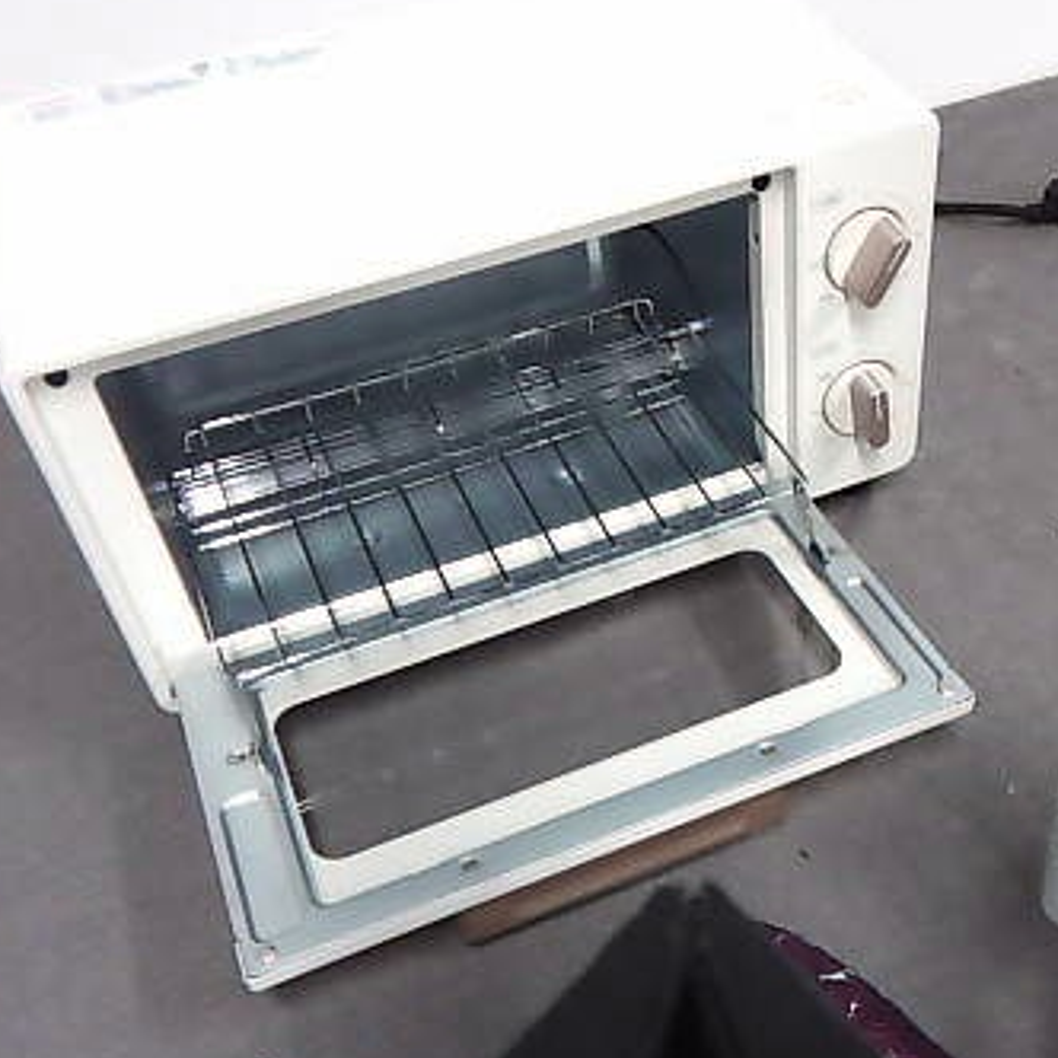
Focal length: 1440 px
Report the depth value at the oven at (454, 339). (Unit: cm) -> 75.1
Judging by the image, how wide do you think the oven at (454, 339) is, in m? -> 0.353
